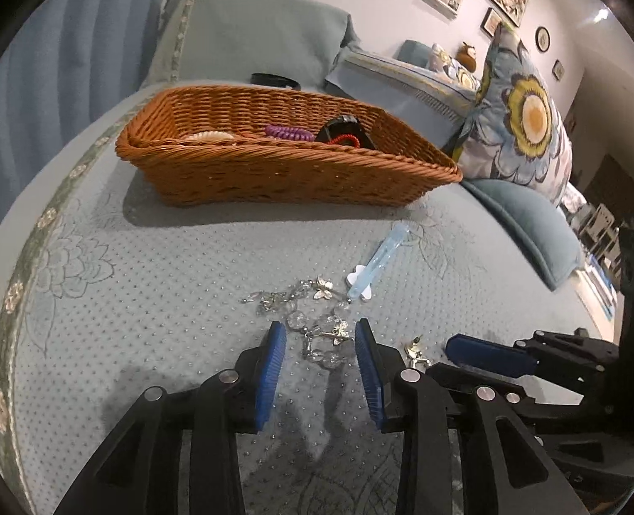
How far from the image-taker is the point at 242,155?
0.421 ft

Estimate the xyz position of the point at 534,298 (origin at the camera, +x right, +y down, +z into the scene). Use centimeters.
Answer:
(25.7, 4.6, 21.9)

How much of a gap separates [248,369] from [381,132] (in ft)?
1.049

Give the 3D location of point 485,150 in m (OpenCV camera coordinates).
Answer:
(0.318, -0.206, 0.379)

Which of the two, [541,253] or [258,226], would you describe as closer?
[258,226]

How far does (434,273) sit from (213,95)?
0.296 meters

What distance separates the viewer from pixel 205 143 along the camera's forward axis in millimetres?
124

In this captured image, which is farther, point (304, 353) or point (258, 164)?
point (258, 164)

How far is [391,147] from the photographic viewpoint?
289 millimetres

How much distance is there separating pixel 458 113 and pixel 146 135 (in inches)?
22.94

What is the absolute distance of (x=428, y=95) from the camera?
1.667ft

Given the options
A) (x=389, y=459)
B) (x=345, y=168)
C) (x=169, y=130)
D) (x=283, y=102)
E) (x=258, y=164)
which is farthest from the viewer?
(x=283, y=102)

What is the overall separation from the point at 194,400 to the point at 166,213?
14.5cm

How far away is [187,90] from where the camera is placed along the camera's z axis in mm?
216

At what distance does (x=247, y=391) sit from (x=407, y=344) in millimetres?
101

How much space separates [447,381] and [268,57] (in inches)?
44.38

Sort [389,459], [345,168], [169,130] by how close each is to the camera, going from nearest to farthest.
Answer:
[389,459], [345,168], [169,130]

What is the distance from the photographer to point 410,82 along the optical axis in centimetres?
55.9

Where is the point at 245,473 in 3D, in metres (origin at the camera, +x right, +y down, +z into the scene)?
(-0.030, 0.088, 0.074)

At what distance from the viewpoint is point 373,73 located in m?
0.688

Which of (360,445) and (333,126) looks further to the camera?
(333,126)

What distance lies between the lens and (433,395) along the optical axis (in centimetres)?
6.5

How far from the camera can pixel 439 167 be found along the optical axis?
19.4 centimetres
